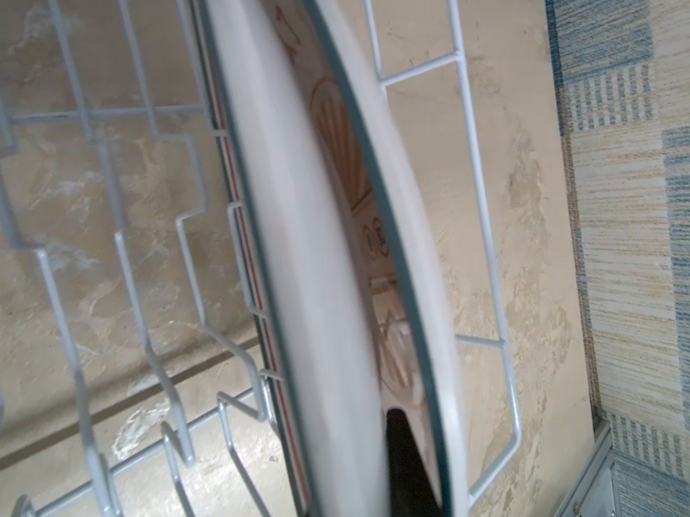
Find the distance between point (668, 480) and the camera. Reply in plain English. Point (668, 480) sits 0.559 metres from the camera.
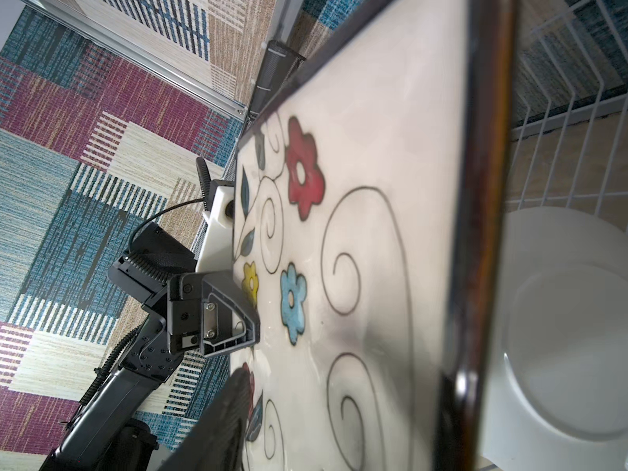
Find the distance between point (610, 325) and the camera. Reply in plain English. Point (610, 325) sits 0.187 metres from the camera.
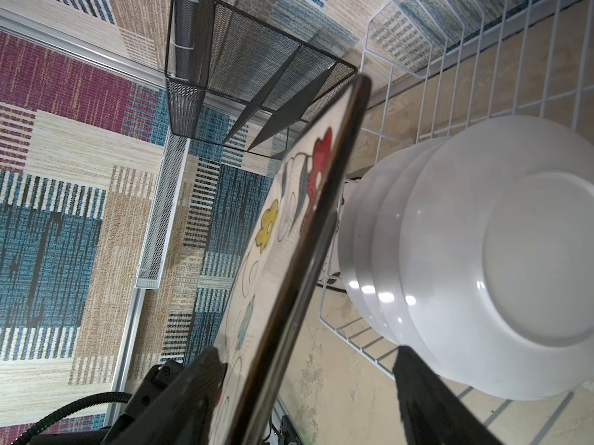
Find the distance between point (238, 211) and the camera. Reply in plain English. Point (238, 211) sits 0.799 metres from the camera.
